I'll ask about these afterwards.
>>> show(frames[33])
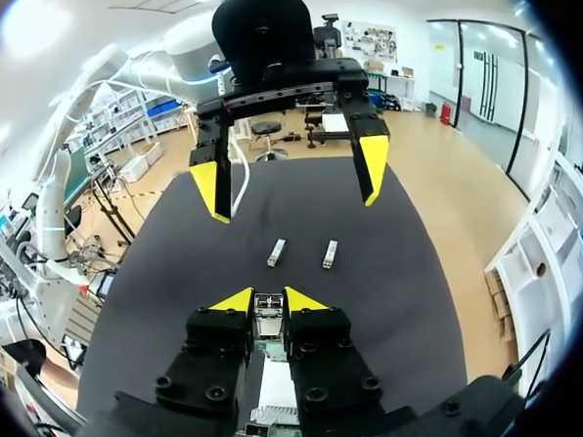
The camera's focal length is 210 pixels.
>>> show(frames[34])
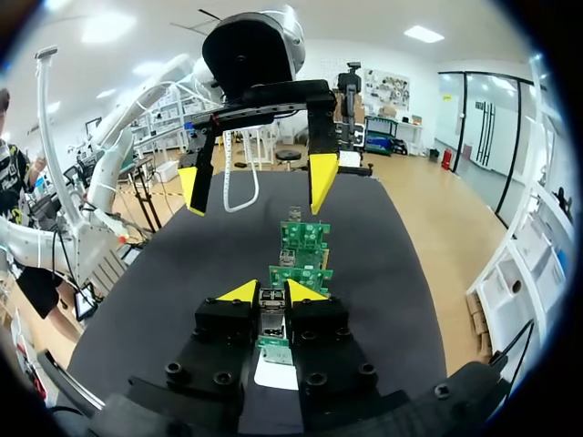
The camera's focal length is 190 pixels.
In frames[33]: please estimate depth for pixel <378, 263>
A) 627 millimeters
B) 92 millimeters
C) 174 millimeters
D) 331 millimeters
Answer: D
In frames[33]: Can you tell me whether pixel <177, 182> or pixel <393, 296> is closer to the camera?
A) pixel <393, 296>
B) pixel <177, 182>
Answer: A
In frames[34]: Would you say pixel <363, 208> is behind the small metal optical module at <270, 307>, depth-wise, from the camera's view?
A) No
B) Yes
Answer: B
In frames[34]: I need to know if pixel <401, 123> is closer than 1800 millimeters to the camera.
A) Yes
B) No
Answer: B
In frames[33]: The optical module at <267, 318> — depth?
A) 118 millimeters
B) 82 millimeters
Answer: A
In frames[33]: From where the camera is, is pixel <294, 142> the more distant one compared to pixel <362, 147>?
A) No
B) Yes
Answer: B
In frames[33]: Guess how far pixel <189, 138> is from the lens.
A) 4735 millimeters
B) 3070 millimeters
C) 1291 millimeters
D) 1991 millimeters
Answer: B
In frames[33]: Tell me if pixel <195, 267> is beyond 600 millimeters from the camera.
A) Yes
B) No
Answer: B
